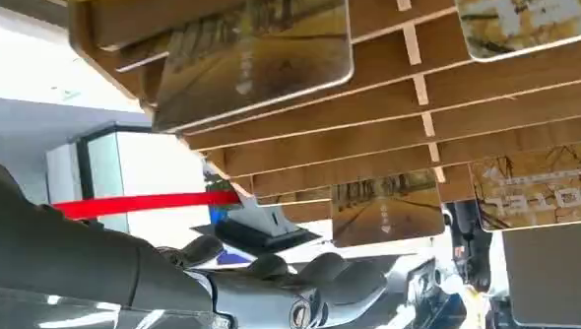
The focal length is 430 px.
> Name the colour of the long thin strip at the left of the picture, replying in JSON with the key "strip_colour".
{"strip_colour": "red"}
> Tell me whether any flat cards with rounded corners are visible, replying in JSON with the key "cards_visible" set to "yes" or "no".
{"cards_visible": "yes"}
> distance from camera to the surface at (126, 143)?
Approx. 3515 mm.
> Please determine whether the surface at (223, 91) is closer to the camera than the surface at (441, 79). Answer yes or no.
Yes.
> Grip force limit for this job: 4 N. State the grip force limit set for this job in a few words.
4 N
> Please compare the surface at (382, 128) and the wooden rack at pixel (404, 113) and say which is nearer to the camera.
The wooden rack at pixel (404, 113).
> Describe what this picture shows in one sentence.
A dark robotic hand is near a slatted wooden rack holding several flat cards with rounded corners, with a bright, cluttered room behind.
